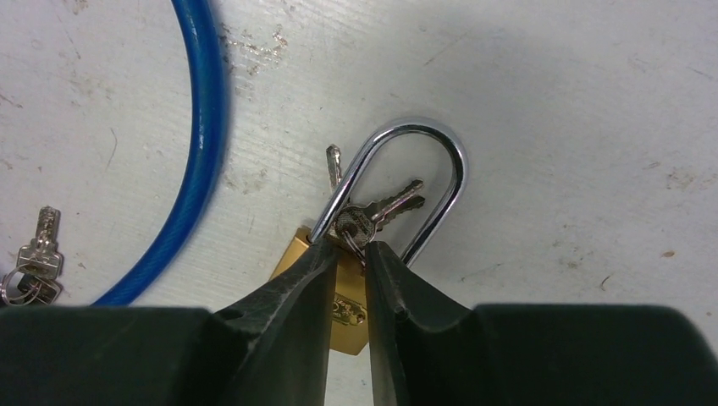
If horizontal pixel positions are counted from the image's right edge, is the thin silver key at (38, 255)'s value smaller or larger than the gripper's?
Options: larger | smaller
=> larger
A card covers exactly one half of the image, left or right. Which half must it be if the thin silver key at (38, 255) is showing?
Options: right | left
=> right
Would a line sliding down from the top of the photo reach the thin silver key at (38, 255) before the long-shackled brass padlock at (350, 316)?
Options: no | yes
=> yes
